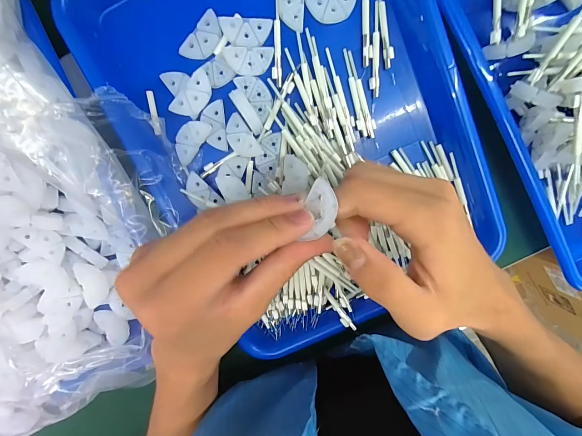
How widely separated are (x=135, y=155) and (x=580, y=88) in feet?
1.03

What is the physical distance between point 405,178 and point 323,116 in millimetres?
97

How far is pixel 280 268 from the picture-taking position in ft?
0.55

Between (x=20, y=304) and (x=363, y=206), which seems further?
(x=20, y=304)

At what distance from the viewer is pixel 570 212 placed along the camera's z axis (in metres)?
0.27

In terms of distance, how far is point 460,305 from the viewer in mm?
166

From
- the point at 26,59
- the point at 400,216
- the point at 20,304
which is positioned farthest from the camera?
the point at 20,304

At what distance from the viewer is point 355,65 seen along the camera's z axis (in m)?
0.24

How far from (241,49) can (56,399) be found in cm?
29.8

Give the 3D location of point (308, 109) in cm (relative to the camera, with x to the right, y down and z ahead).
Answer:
(1.4, -8.7, 24.3)

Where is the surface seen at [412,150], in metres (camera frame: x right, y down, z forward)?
(0.105, -0.059, 0.261)

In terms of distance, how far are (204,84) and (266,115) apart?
0.05 meters

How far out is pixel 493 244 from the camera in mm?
260

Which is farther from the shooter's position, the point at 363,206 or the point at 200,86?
the point at 200,86

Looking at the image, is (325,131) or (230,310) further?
(325,131)

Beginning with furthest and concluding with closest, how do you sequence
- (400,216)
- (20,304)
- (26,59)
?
(20,304) → (26,59) → (400,216)

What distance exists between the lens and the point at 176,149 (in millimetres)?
246

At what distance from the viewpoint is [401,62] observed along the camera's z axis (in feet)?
0.80

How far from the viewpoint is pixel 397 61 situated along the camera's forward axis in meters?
0.24

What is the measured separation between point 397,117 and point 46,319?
33.7 centimetres

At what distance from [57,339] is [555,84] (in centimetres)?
43.5

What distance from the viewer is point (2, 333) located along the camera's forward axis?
240mm

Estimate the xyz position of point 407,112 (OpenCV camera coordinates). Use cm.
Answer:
(9.8, -8.9, 25.4)
